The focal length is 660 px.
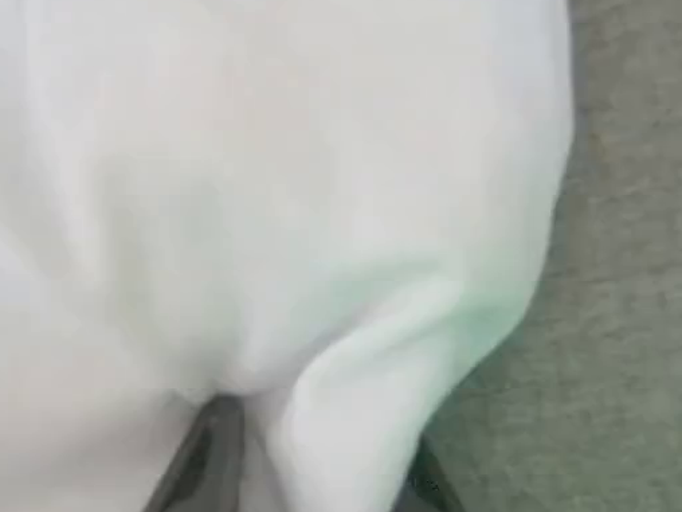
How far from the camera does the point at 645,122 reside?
0.290ft

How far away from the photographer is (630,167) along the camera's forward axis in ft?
0.289

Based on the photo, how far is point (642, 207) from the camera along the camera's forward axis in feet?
0.285

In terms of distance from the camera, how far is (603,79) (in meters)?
0.090

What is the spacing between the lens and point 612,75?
0.294 feet

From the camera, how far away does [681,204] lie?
8.6cm
